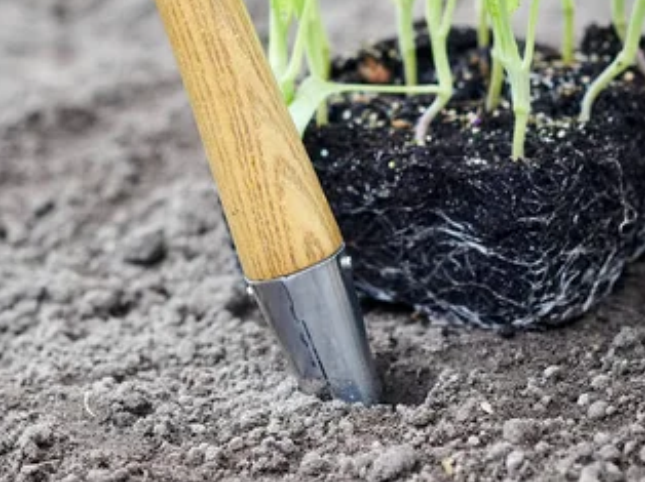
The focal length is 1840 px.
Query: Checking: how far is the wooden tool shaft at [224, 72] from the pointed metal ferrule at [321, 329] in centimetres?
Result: around 9.6 centimeters
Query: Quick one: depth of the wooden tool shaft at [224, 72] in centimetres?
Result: around 59.8 centimeters
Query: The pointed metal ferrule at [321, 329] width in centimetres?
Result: around 2.9 centimeters
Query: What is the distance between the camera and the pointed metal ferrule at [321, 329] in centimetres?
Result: around 62.6 centimeters
